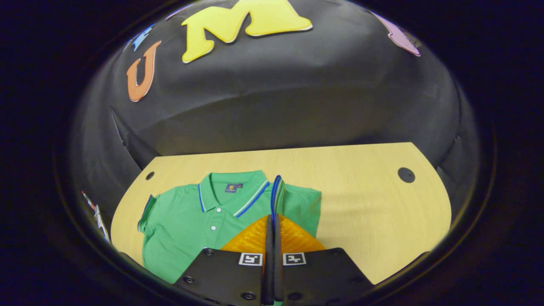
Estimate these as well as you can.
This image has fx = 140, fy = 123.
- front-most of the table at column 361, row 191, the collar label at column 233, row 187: The table
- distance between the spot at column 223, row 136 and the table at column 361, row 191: 391 mm
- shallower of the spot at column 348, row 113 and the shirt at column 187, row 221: The shirt at column 187, row 221
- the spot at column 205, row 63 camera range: 231 mm
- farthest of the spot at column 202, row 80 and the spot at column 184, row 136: The spot at column 184, row 136
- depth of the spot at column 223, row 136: 383 mm
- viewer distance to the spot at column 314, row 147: 366 mm
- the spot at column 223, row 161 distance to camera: 385 mm
